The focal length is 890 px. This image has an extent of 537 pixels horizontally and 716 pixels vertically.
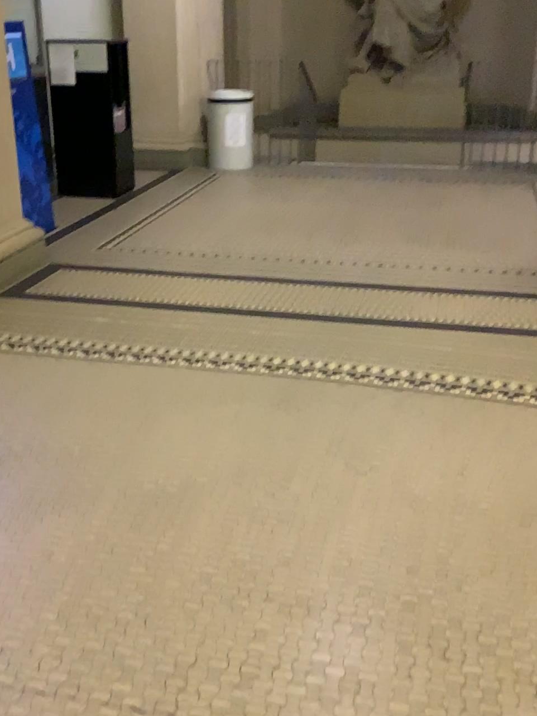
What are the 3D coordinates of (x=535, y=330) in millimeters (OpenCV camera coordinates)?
(1296, -135, 4353)

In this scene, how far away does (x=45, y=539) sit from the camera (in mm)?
2643

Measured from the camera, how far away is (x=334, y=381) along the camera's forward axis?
3751 millimetres

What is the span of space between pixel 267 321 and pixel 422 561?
201 centimetres

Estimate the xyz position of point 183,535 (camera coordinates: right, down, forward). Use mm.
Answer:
(-252, 525, 2667)

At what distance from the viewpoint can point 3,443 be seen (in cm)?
320

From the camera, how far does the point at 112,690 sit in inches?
81.4

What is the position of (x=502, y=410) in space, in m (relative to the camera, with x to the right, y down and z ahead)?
(0.91, 0.20, 3.52)

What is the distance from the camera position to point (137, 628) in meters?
2.27

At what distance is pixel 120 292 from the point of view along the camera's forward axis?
4.74 meters

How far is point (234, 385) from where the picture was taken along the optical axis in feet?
12.1

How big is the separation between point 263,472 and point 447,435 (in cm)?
74

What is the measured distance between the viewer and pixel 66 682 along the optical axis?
82.4 inches

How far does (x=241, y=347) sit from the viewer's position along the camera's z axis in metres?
4.05

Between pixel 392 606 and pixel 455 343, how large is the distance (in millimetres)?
2012
